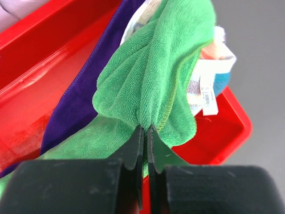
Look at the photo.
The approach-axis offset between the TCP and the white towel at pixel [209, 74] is 9 cm.
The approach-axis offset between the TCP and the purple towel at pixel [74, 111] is 9 cm.
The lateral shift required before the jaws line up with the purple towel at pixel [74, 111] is 11 cm left.
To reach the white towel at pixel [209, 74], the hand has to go right.
